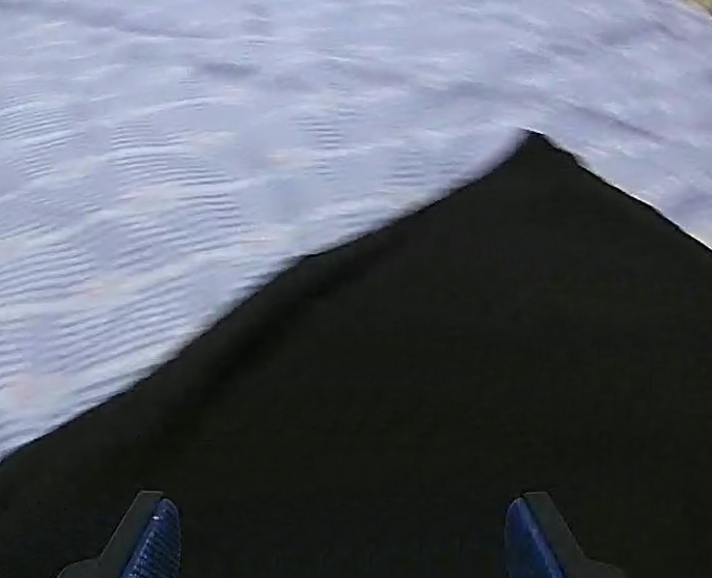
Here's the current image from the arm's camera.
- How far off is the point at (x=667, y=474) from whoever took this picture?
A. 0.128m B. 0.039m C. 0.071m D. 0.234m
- D.
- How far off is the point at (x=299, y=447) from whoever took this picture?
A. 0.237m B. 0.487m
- A.
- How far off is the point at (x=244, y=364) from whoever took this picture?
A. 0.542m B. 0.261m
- B.
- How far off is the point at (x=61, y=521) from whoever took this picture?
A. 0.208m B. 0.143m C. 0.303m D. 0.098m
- A.
